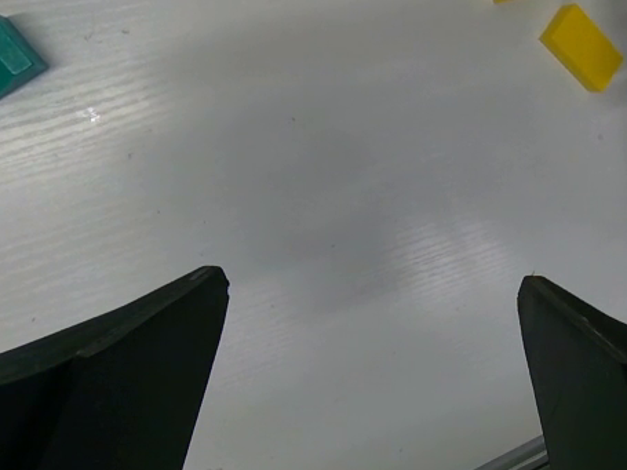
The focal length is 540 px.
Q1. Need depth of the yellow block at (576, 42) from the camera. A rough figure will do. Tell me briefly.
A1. The distance from the camera to the yellow block at (576, 42) is 314 mm.

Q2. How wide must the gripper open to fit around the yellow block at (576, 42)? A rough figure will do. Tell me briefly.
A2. The yellow block at (576, 42) measures 29 mm across.

